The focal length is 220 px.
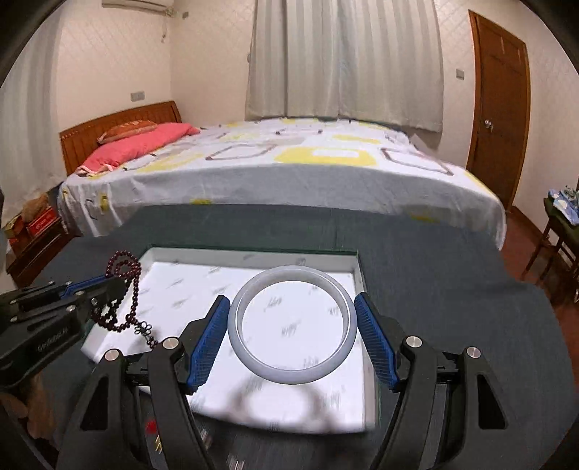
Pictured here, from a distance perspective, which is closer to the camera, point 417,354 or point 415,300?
point 417,354

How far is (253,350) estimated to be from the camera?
0.207 metres

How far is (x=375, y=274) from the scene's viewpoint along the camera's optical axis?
0.301m

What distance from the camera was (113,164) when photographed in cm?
83.7

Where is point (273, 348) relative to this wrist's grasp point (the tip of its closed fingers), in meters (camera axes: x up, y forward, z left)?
(-0.073, 0.081, 0.021)

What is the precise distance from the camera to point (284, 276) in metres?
0.129

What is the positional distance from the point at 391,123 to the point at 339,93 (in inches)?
18.52

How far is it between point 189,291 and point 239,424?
0.617ft

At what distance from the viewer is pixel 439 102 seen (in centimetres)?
123.7

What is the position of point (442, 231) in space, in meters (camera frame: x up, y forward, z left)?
(0.023, 0.397, -0.322)

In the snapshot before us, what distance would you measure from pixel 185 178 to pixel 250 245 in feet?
1.163

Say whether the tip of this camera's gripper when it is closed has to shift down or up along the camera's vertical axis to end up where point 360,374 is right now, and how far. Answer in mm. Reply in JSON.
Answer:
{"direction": "down", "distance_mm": 90}

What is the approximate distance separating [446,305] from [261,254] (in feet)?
0.876

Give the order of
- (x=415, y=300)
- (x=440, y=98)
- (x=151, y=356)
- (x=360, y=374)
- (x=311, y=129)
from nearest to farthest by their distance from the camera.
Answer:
(x=151, y=356)
(x=360, y=374)
(x=415, y=300)
(x=311, y=129)
(x=440, y=98)

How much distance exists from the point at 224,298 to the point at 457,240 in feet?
1.508

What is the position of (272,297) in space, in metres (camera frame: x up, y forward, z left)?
(-0.067, 0.266, 0.025)

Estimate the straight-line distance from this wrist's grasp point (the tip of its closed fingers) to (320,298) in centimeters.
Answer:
13.9

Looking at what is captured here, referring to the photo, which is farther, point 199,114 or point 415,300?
point 199,114

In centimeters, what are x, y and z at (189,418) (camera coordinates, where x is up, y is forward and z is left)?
(-4.6, 4.0, 2.7)

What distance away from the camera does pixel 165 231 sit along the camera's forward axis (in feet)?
1.419

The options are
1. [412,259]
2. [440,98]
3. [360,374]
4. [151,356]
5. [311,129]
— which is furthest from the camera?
[440,98]

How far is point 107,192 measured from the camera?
2.146ft

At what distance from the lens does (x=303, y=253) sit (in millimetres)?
298

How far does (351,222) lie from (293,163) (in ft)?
0.642

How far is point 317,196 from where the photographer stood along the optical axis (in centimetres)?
49.4

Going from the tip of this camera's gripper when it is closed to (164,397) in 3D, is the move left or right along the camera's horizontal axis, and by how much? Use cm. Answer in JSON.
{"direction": "left", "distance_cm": 3.7}

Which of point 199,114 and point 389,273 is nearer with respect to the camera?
point 389,273
